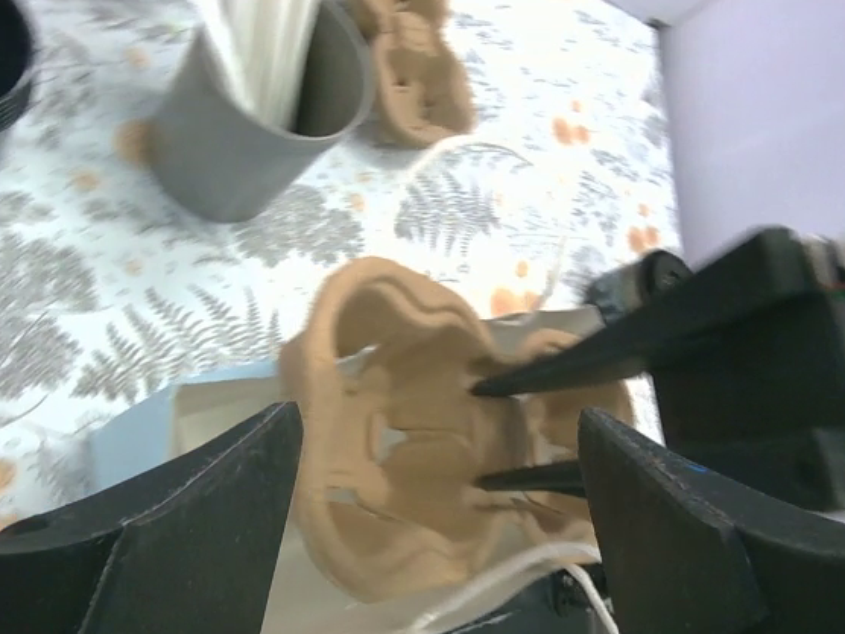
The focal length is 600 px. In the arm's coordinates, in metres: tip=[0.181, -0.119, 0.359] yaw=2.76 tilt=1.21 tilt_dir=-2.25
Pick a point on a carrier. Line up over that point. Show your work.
Carrier: at (401, 420)
Where the gripper would land: (130, 460)
Offset right in the image ≈ 0.045 m
Offset up in the image ≈ 0.011 m
Image right, in the arm's axes = (cos(yaw), sin(yaw)) = (cos(2.76), sin(2.76)) = (-0.928, 0.372)
Image up, in the arm's axes = (-sin(yaw), cos(yaw)) = (-0.372, -0.928)
Move = offset right × image right + offset up × image up = 0.045 × (-0.928, 0.372) + 0.011 × (-0.372, -0.928) = (-0.046, 0.007) m
New position = tip + move = (0.181, -0.119) + (-0.046, 0.007) = (0.135, -0.112) m
Distance to move = √((-0.046)² + 0.007²) = 0.047 m
Lined up before moving (within 0.02 m)? 0.047 ≥ 0.02, so no
